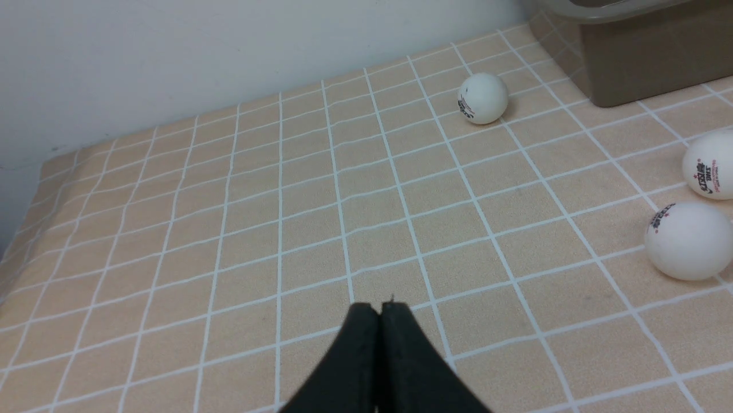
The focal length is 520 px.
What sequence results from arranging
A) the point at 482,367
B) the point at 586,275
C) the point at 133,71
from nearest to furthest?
the point at 482,367, the point at 586,275, the point at 133,71

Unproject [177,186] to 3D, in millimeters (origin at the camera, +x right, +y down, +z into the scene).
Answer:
(-174, -24, 470)

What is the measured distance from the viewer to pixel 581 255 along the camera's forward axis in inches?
11.80

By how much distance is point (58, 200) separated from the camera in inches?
19.96

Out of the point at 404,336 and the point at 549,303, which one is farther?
the point at 549,303

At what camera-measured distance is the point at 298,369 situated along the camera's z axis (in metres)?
0.29

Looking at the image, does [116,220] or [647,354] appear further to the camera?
[116,220]

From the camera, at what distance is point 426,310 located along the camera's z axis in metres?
0.30

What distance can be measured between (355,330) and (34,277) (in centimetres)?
41.8

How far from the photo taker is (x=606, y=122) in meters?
0.38

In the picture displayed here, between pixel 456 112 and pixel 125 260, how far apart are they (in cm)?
29.5

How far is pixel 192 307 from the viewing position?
1.145 ft

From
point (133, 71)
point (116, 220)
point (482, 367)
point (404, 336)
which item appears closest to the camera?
point (404, 336)

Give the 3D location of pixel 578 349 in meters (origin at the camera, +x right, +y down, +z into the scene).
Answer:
(0.104, 0.067, 0.257)

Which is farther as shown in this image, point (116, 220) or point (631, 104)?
point (116, 220)

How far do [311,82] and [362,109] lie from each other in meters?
0.11

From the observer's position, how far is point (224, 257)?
37.9cm

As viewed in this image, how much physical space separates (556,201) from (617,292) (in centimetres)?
7.9

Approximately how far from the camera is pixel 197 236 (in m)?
0.41

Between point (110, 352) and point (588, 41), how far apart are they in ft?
1.24

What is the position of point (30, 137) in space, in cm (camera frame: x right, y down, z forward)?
(-38.1, -8.5, 58.5)

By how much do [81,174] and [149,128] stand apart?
9.1 centimetres

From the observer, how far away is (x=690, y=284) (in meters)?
0.27
